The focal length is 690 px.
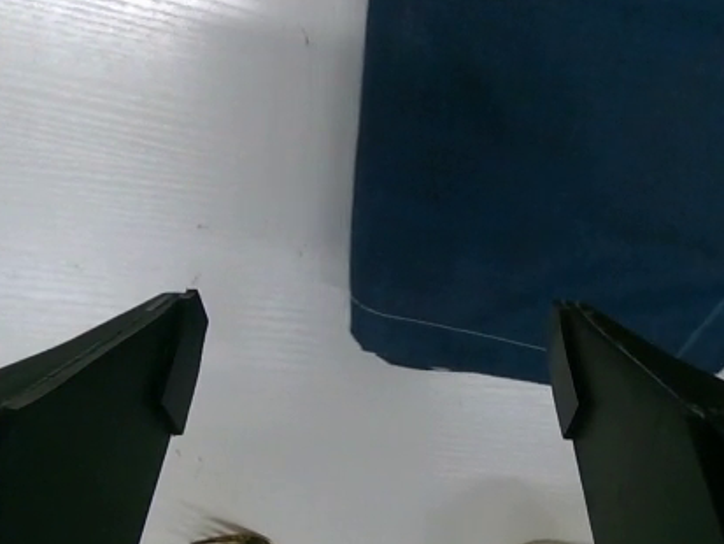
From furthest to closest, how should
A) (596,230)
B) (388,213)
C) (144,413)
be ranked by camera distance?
(596,230), (388,213), (144,413)

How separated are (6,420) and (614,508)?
9.1 centimetres

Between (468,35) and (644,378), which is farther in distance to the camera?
(468,35)

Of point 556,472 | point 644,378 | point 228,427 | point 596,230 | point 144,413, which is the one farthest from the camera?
point 556,472

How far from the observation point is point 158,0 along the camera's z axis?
10.99 inches

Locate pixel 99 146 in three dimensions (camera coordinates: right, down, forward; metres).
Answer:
(-0.113, -0.054, 0.300)

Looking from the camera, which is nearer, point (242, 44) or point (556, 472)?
point (242, 44)

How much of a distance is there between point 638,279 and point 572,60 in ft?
0.382

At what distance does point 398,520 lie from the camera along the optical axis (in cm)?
39.9

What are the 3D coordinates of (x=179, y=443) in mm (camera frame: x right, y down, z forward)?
(-93, 87, 363)

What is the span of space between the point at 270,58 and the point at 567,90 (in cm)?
12.9

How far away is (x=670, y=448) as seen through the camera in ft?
0.291

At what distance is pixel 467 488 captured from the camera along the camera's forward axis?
395 mm

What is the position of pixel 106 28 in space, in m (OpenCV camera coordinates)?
(-0.105, -0.099, 0.281)

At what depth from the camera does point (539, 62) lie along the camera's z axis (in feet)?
0.940

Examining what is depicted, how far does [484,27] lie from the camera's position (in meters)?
0.278

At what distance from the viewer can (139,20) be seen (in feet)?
0.922

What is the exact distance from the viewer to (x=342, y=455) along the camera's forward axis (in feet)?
1.237

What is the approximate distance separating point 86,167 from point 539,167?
200 mm

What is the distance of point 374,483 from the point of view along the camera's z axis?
0.387m

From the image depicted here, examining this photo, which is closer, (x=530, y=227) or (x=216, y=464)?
(x=530, y=227)

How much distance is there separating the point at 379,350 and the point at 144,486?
221 millimetres

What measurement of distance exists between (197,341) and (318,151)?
0.165 metres
